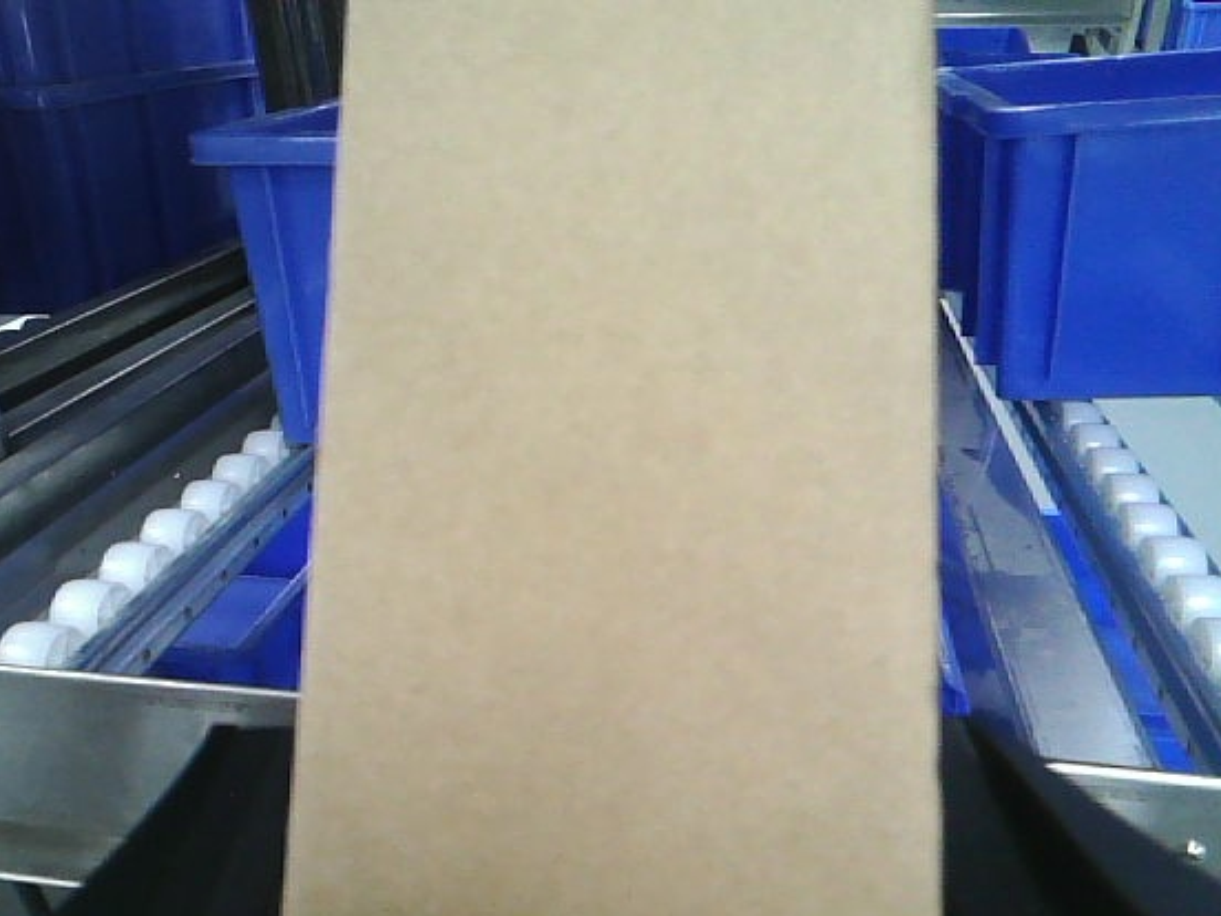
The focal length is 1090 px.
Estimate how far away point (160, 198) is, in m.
0.89
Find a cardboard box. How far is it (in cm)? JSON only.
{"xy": [618, 509], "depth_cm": 8.5}
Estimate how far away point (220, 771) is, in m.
0.10
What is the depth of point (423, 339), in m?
0.09
